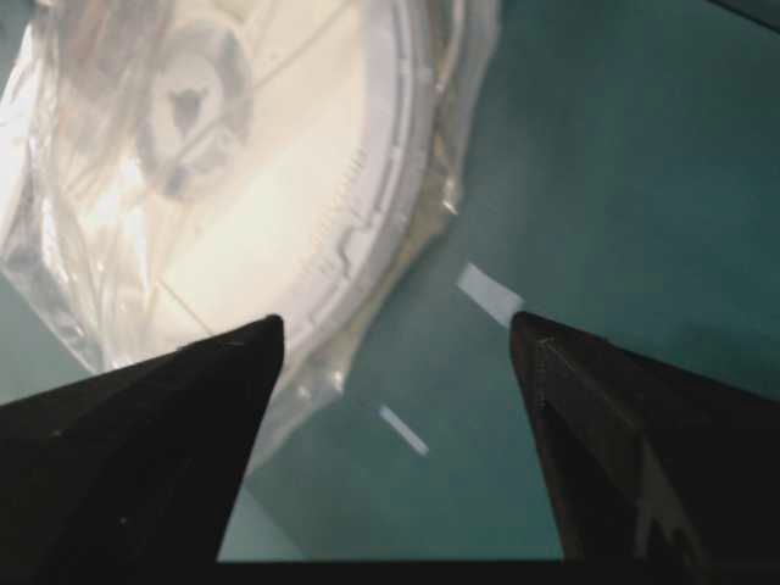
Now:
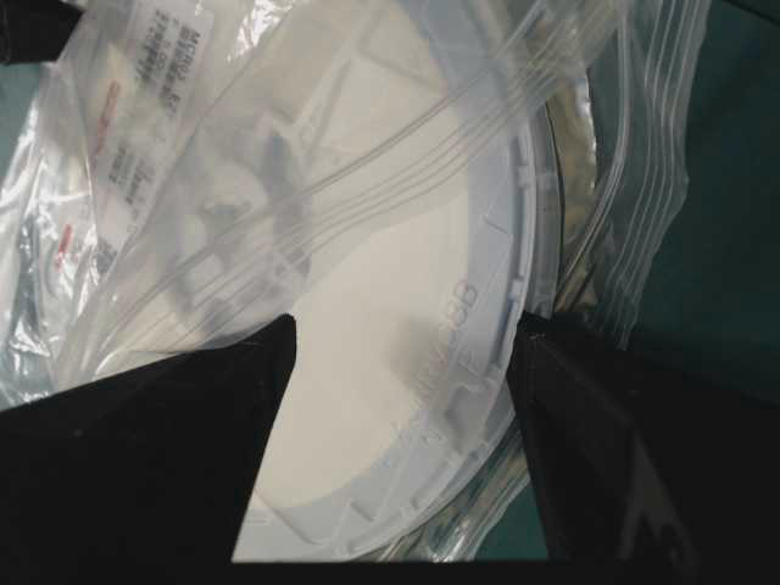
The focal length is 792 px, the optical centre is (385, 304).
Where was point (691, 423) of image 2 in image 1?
on the gripper
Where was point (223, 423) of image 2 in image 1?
on the gripper
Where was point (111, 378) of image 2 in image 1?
on the gripper
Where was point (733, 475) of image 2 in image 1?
on the gripper
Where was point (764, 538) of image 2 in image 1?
on the gripper
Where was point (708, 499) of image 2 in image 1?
on the gripper
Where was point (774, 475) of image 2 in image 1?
on the gripper
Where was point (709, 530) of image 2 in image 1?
on the gripper
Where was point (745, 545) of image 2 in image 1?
on the gripper
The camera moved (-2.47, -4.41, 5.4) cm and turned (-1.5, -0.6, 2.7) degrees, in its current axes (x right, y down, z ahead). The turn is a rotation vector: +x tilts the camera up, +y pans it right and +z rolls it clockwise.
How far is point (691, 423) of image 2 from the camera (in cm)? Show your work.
Match in image 1: it moves with the camera, so can't triangulate
Depth ≈ 8.5 cm
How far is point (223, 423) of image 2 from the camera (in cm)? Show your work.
Match in image 1: it moves with the camera, so can't triangulate
Depth ≈ 12.8 cm
